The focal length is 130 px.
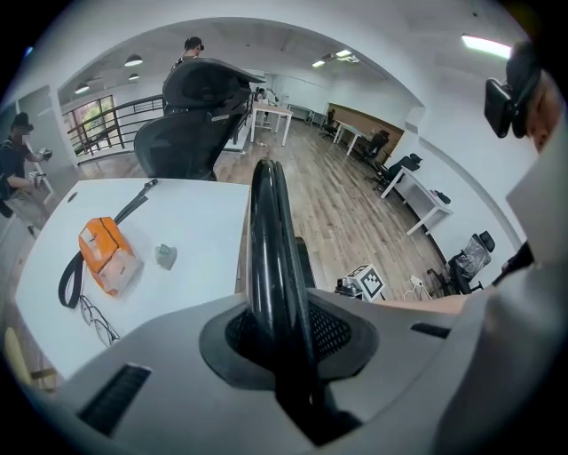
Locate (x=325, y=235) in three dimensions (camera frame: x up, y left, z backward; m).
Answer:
(-0.125, -0.460, -1.400)

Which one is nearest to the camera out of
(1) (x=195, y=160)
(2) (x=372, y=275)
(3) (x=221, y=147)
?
(2) (x=372, y=275)

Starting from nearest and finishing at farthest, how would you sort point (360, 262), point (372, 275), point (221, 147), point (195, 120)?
point (372, 275)
point (195, 120)
point (221, 147)
point (360, 262)

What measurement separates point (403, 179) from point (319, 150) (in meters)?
2.31

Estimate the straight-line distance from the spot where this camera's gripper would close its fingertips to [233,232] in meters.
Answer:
0.23

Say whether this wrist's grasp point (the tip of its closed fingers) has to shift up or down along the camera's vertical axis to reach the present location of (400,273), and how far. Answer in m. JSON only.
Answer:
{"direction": "down", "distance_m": 0.554}

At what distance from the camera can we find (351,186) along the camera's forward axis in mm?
2336

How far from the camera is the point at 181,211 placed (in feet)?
0.96

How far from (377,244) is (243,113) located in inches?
74.28

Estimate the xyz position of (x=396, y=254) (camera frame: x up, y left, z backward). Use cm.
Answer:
(-40.9, -153.4, -146.6)

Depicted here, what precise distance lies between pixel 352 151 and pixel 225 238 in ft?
17.71

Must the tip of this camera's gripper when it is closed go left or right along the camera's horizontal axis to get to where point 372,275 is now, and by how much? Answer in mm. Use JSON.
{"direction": "right", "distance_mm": 192}

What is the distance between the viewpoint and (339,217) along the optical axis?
5.431 ft

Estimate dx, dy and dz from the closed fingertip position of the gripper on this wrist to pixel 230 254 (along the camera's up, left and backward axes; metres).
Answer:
(-0.010, 0.118, -0.158)

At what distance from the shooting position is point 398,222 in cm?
197.5

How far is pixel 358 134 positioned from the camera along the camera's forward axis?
3.20m

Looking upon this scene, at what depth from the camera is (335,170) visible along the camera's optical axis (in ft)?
8.61

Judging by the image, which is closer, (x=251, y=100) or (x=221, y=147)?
(x=221, y=147)

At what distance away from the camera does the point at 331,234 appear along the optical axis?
1435mm

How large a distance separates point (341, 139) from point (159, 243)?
252.94 inches

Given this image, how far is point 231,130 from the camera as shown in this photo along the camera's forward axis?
1.814 ft

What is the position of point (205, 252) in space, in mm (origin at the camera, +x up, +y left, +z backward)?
(-59, 159, -252)

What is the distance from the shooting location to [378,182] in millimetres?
2643

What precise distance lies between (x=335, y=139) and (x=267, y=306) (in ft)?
18.90

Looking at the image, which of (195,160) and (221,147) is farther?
(221,147)

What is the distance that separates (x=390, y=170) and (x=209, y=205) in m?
3.58

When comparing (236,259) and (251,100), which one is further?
(251,100)
